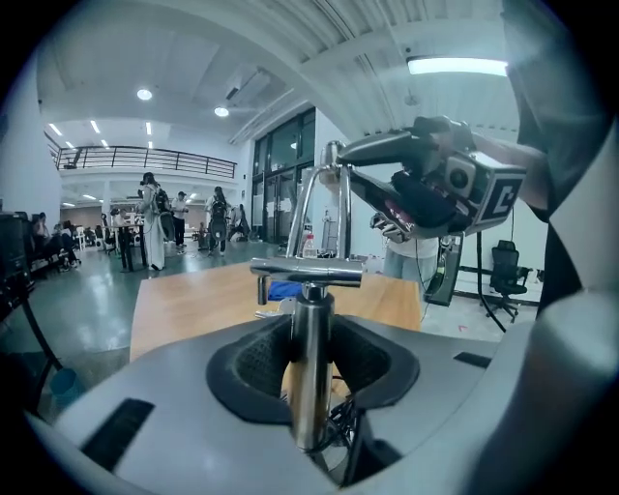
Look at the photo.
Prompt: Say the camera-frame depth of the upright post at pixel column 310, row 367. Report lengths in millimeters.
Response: 84 mm

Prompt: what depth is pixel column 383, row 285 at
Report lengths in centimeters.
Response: 65.0 cm

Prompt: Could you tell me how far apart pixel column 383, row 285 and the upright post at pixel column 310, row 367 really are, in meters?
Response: 0.678 m

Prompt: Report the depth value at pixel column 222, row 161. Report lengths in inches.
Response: 190.9 in

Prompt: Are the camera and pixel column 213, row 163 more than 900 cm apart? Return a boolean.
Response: false

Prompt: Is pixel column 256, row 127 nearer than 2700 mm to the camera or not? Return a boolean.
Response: false

